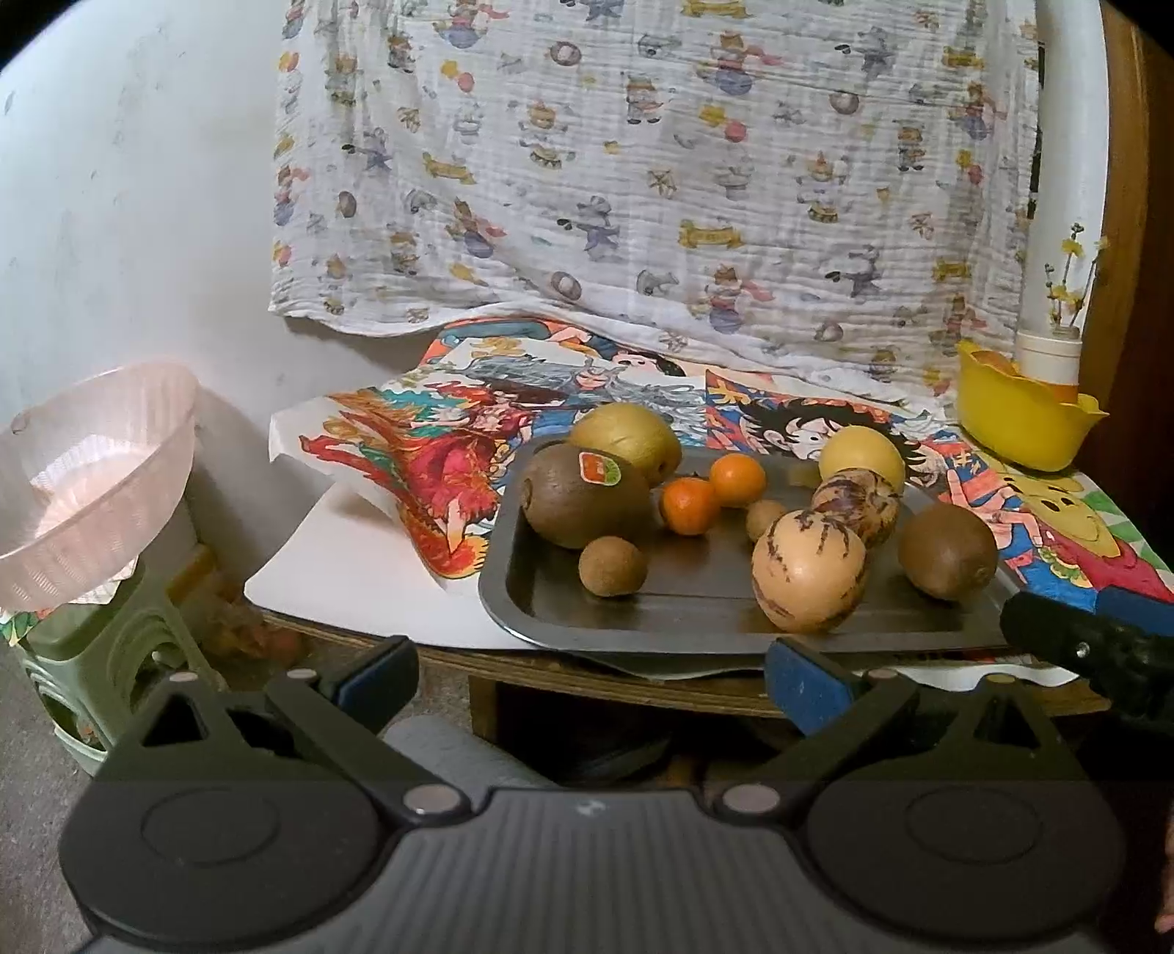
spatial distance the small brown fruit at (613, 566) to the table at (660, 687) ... 2 in
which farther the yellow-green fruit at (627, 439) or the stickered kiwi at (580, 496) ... the yellow-green fruit
